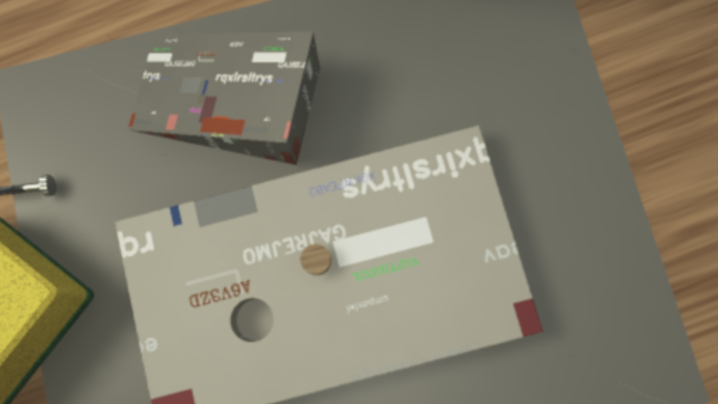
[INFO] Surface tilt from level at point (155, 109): 24 degrees
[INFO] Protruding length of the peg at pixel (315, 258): 0.3 inches
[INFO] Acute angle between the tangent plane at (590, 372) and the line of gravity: 90 degrees
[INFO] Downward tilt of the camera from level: 79 degrees
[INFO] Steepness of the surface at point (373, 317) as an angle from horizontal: 0 degrees
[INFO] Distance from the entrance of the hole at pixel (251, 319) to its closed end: 0.5 inches
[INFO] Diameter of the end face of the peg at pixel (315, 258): 0.5 inches
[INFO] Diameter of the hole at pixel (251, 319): 0.7 inches
